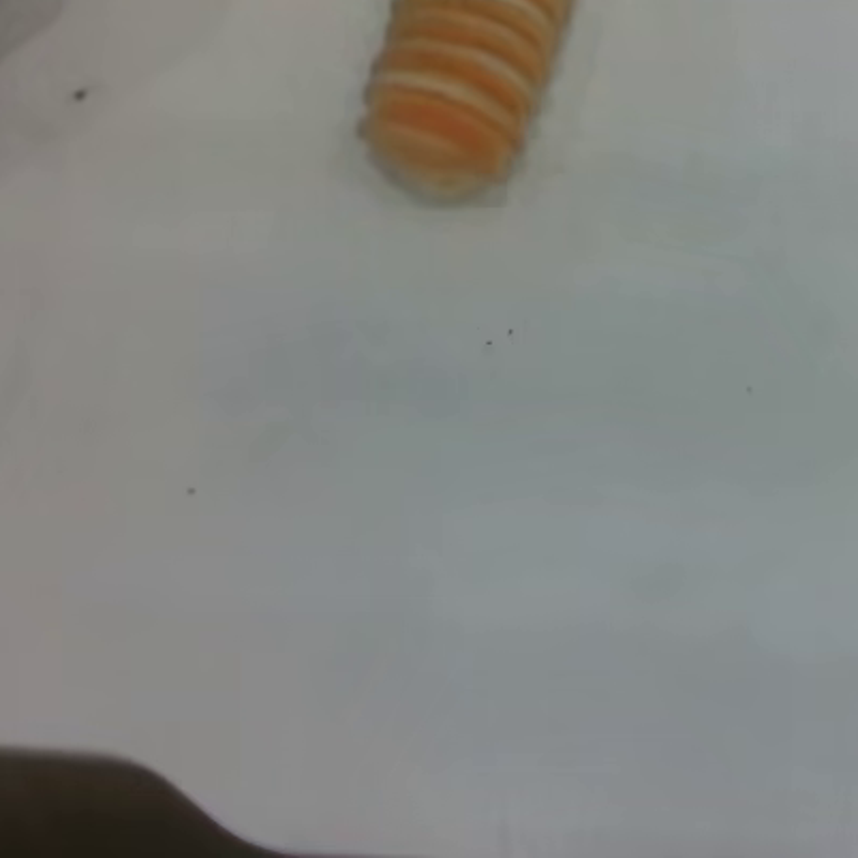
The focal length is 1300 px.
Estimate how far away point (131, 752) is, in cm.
40.4
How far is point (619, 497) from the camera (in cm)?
44.4
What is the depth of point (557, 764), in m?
0.41
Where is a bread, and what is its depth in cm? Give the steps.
Location: (484, 1)
Edges: (394, 0), (552, 53)
Size in the image = sqrt((552 - 394)^2 + (53 - 0)^2) = 167 px
Physical size: about 6.2 cm
Depth = focal length * physical size / size in the image = 1300 * 6.2 / 167 = 48.3 cm
